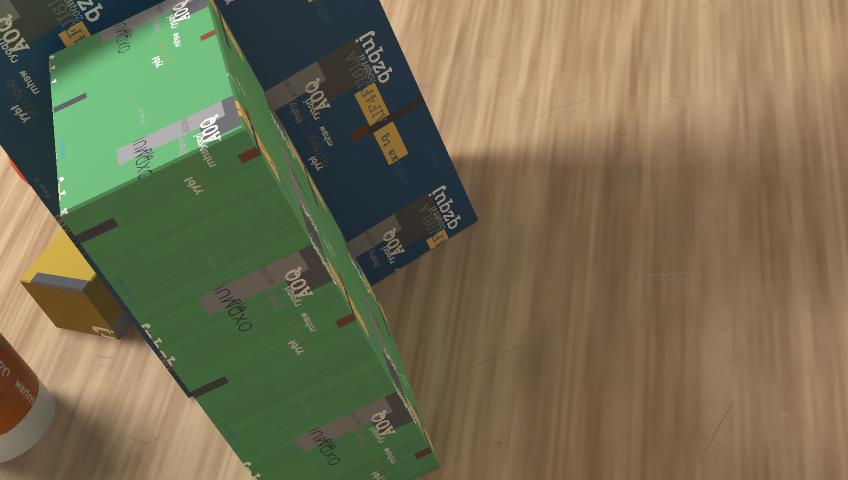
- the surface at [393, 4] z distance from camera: 766 mm
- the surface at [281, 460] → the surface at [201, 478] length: 79 mm
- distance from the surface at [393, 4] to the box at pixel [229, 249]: 370 mm
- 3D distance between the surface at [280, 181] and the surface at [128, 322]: 242 mm
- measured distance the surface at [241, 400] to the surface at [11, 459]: 190 mm
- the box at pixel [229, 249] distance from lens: 425 mm
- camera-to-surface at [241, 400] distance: 466 mm
